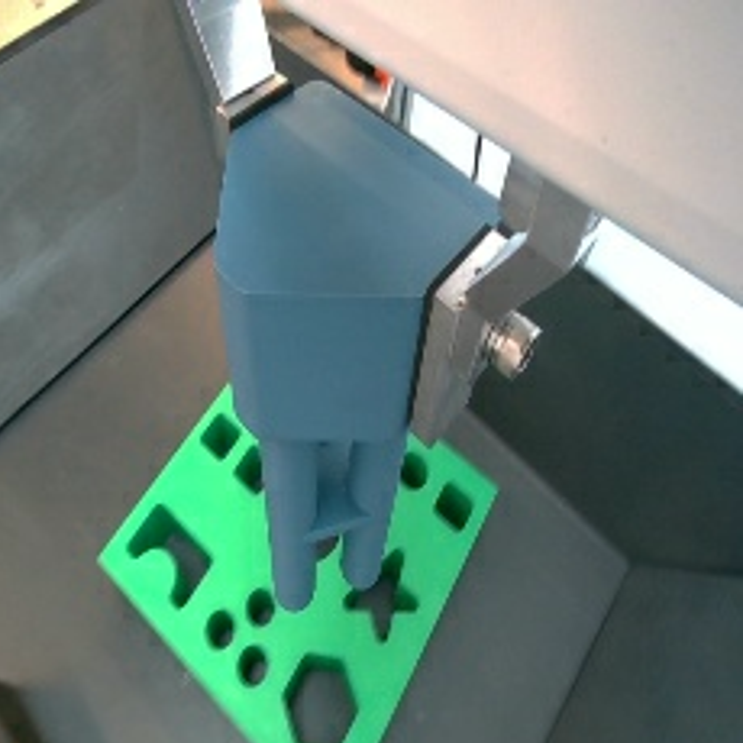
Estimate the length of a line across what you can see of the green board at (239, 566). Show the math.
Real span ~ 24.0 cm
Edge pixels: (130, 515), (422, 653)
Apparent span = sqrt((422 - 130)**2 + (653 - 515)**2) = 323 px
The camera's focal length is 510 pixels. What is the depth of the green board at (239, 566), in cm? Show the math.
Depth = focal length * real span / apparent span = 510 * 24.0 / 323 = 37.9 cm
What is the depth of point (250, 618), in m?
0.386
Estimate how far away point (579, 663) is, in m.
0.411
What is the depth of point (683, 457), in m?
0.373
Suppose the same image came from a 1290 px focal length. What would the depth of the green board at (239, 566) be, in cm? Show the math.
Depth = focal length * real span / apparent span = 1290 * 24.0 / 323 = 95.9 cm
